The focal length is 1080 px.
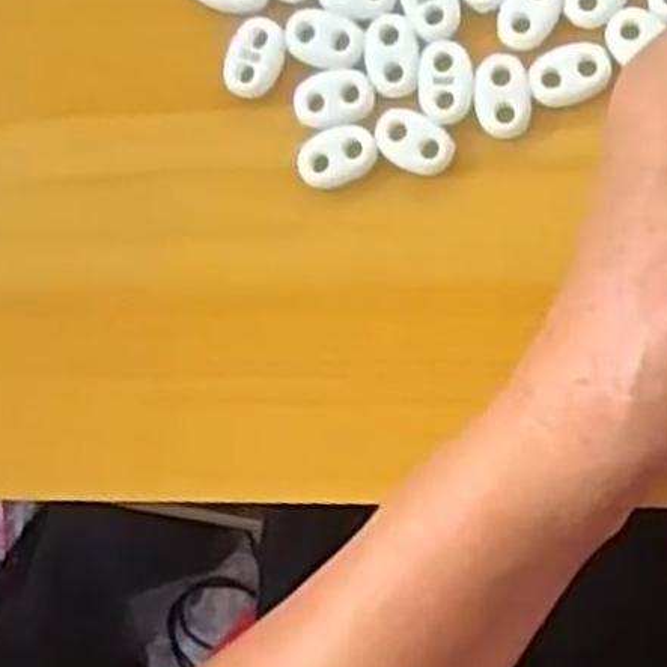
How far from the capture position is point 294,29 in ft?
1.004

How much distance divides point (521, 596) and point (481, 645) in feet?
0.055

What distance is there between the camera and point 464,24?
297mm

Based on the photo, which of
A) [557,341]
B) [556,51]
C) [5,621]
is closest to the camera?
[557,341]

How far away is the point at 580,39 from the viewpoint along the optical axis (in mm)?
290

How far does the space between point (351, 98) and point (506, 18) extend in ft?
0.157

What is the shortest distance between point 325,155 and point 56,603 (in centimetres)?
64.1

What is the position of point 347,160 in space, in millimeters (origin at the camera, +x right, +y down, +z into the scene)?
(4, -48, 303)

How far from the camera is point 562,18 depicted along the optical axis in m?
0.292

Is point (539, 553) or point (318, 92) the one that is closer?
point (539, 553)

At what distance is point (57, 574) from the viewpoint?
0.858m

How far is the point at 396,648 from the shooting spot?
0.260m

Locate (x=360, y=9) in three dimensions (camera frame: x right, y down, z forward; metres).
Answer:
(0.008, -0.090, 0.302)

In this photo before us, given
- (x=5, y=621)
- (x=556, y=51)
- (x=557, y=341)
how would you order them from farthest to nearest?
(x=5, y=621)
(x=556, y=51)
(x=557, y=341)

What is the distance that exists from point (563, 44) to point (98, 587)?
2.175 ft

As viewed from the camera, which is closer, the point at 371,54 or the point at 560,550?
the point at 560,550

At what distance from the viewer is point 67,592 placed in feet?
2.799

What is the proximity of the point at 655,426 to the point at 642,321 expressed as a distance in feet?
0.081

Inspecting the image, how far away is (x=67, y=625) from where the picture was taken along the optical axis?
848mm

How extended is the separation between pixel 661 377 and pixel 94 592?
695 millimetres

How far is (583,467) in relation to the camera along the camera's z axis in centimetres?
24.1

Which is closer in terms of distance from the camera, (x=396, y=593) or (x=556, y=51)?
(x=396, y=593)

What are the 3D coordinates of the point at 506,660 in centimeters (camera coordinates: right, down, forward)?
(4.6, 8.7, 28.6)
